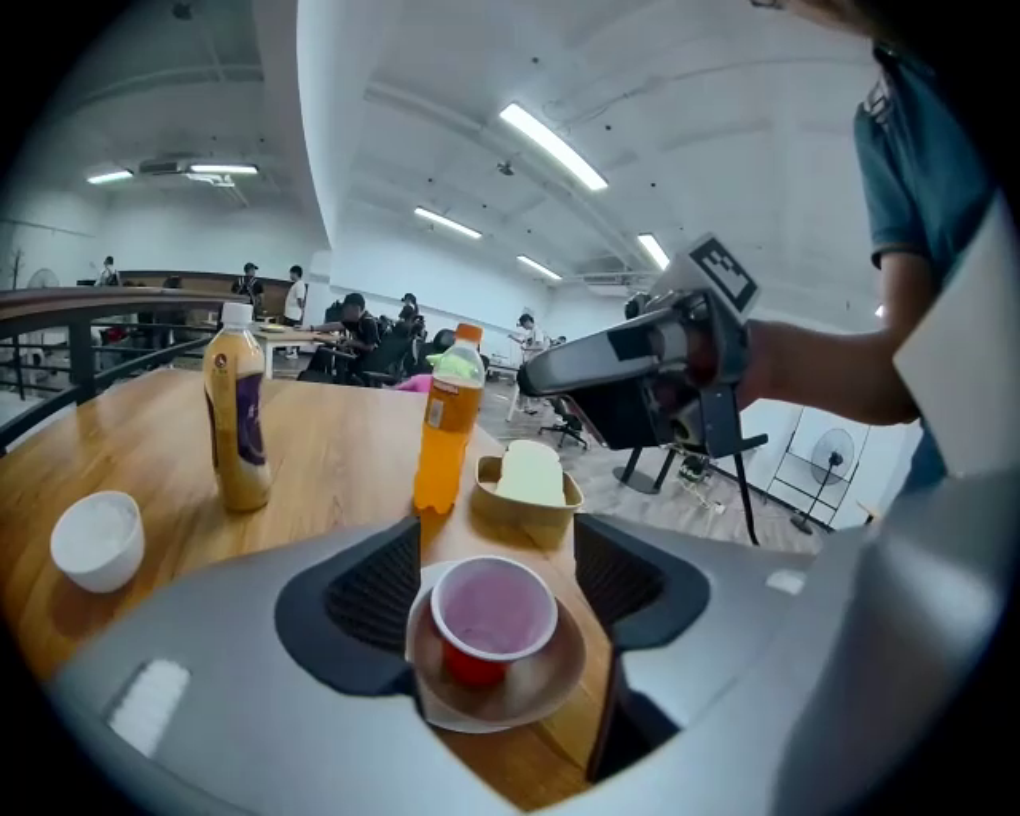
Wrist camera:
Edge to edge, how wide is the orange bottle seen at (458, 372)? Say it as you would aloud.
Six centimetres
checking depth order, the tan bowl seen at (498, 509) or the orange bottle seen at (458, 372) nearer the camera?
The orange bottle
